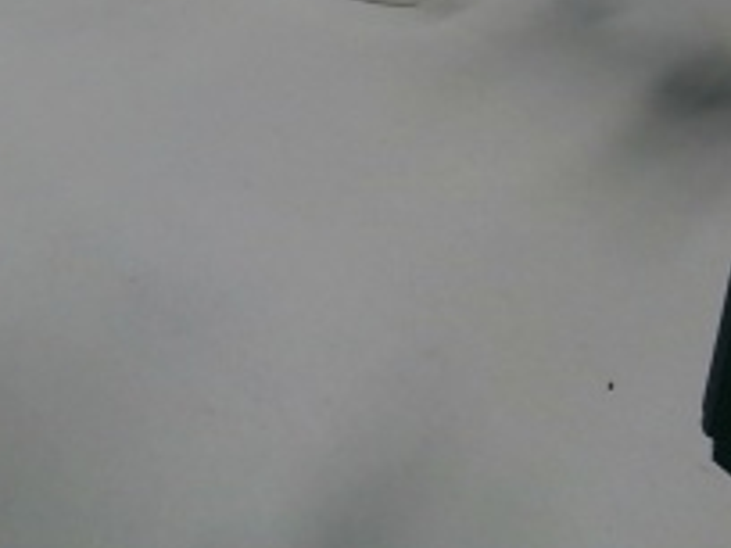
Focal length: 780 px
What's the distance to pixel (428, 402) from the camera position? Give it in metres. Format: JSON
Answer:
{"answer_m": 0.199}
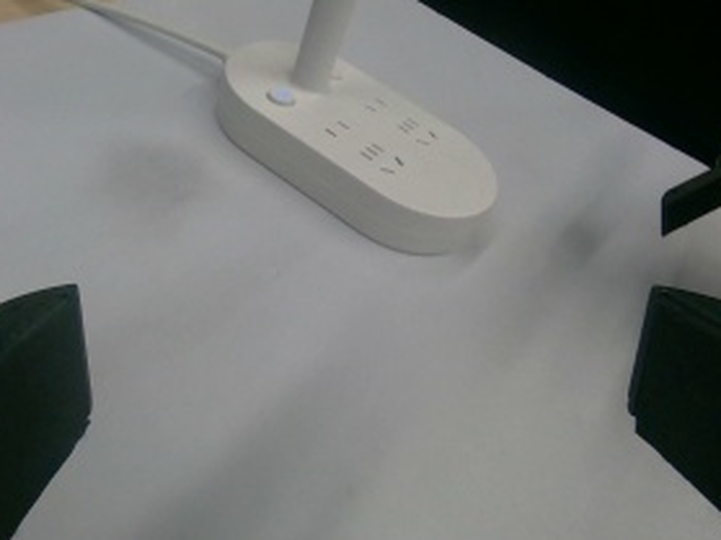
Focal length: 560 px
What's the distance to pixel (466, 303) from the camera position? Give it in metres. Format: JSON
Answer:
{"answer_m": 0.300}
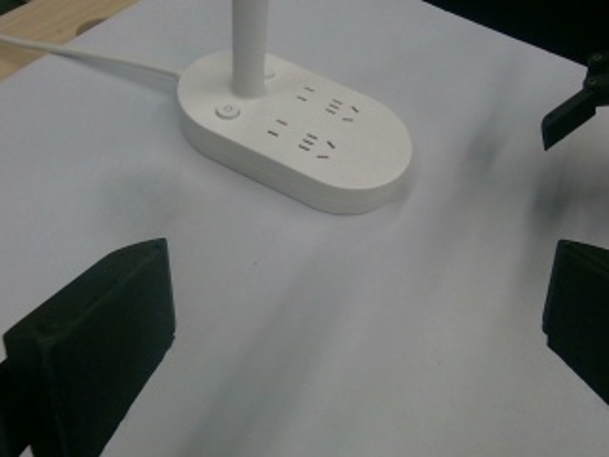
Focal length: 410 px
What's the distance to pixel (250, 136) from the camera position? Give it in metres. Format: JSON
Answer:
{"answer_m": 0.281}
